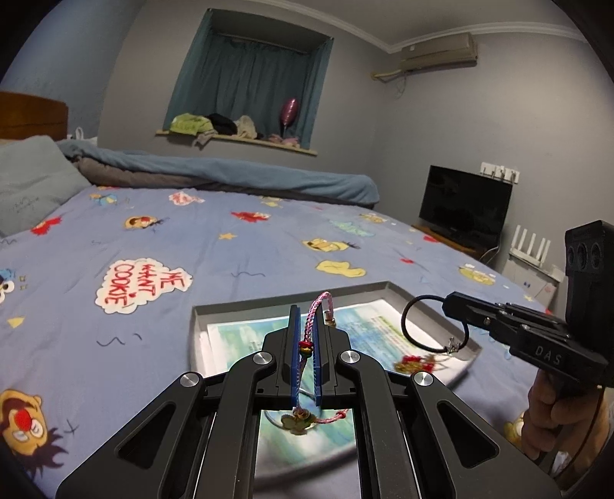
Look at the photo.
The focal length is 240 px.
deeper of point (x=268, y=166) and point (x=471, y=317) = point (x=268, y=166)
point (x=446, y=263) vs point (x=250, y=168) farther = point (x=250, y=168)
camera range to point (x=195, y=171) (cm) = 94.1
depth to point (x=368, y=124) (cm) = 235.1
point (x=507, y=213) distance to camera (cm) = 109.5
point (x=195, y=171) to point (x=268, y=166) straight line (cm) = 37.4
Distance (point (x=446, y=263), point (x=507, y=213)) (cm) = 103.8
